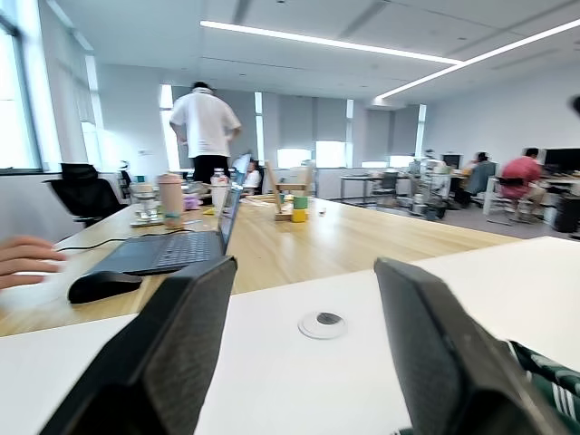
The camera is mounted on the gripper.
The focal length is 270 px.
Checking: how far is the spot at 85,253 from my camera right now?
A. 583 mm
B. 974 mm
A
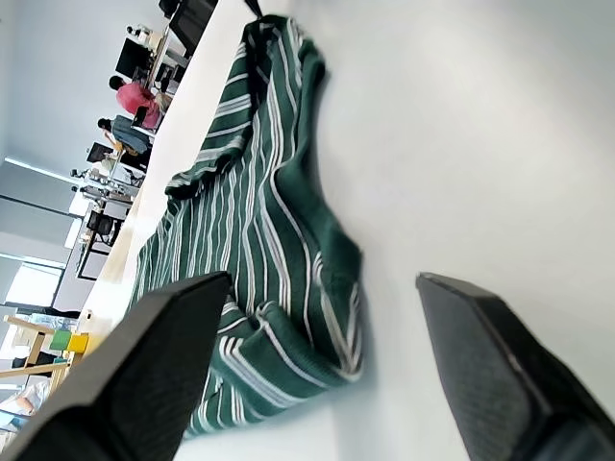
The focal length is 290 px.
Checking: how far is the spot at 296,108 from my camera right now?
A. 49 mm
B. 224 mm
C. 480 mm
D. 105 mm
B
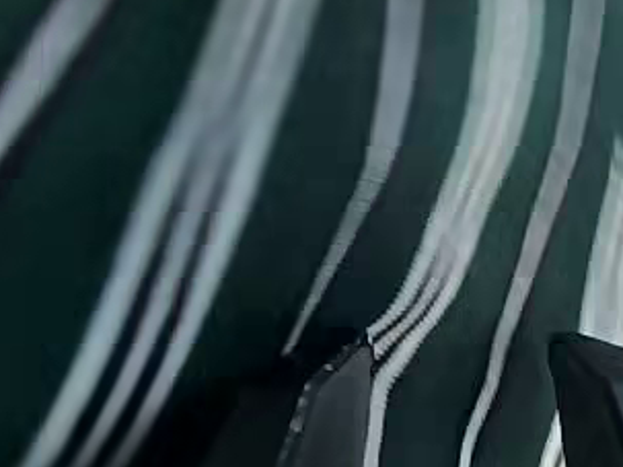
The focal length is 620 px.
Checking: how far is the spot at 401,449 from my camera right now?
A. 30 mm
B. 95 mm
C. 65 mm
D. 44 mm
B
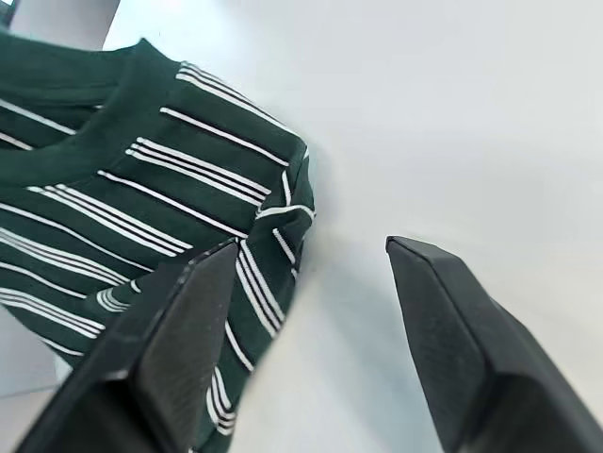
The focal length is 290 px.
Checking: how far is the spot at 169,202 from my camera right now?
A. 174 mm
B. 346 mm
A
